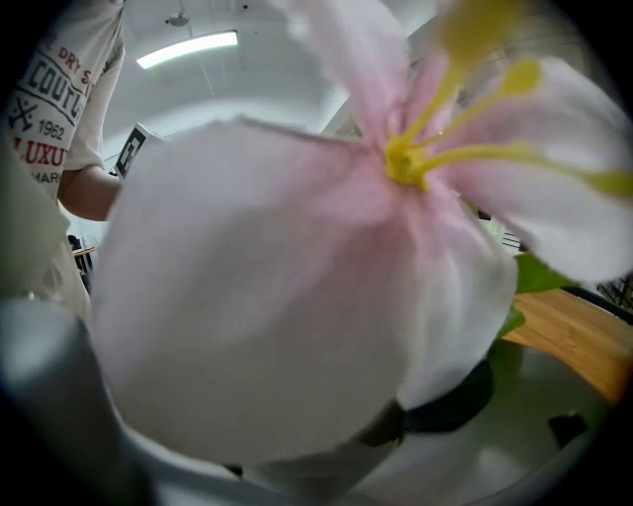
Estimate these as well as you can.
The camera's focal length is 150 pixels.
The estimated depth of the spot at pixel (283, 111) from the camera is 1.95 meters.
